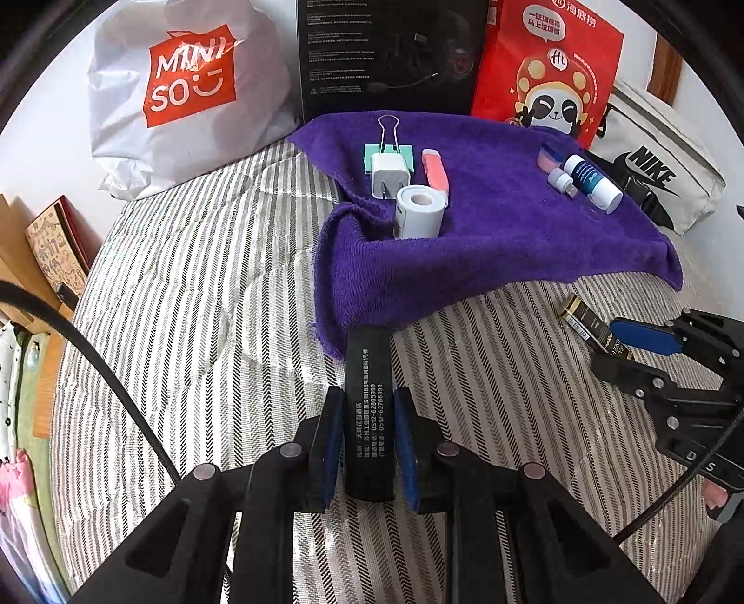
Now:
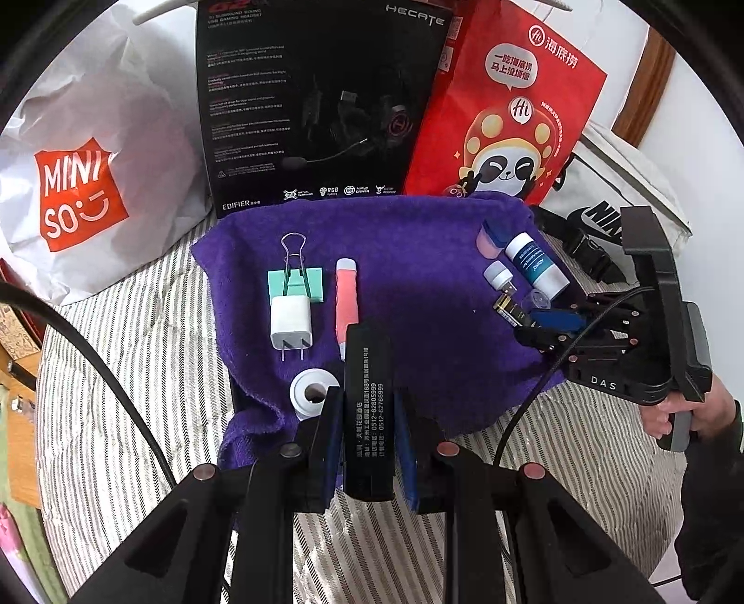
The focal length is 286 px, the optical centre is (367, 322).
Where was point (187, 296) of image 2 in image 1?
[279, 174]
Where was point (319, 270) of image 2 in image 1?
[410, 147]
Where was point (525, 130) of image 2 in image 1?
[564, 76]
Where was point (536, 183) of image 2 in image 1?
[582, 128]
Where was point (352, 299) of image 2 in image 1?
[441, 173]
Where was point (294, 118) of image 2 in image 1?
[378, 51]
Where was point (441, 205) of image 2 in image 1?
[504, 128]
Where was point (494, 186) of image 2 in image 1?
[547, 123]
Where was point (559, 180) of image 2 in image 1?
[601, 128]
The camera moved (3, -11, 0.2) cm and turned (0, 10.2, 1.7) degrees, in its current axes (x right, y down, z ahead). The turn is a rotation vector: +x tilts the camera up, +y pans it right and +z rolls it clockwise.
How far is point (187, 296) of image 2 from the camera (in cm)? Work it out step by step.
Same point in image 1: (279, 174)
Lens distortion: too large to triangulate
Depth by eye ≈ 20.7 cm
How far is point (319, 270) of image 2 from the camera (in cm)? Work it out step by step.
Same point in image 1: (410, 147)
Lens distortion: too large to triangulate
Depth by eye ≈ 20.9 cm
